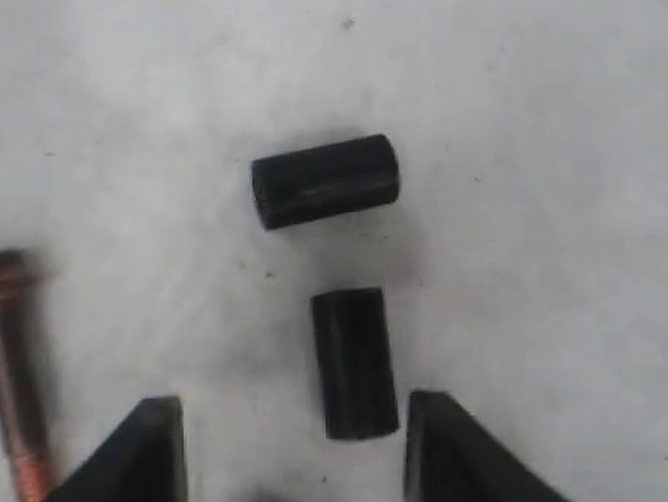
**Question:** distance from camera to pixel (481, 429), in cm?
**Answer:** 10.2

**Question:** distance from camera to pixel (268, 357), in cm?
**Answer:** 18.2

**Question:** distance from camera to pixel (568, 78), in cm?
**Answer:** 20.1

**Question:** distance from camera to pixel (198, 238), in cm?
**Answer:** 18.0

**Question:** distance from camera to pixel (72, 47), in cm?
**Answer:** 17.6

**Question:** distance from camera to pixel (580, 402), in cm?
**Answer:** 19.7

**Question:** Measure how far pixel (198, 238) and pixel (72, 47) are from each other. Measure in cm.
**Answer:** 5.6

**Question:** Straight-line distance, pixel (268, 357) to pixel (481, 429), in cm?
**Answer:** 8.8

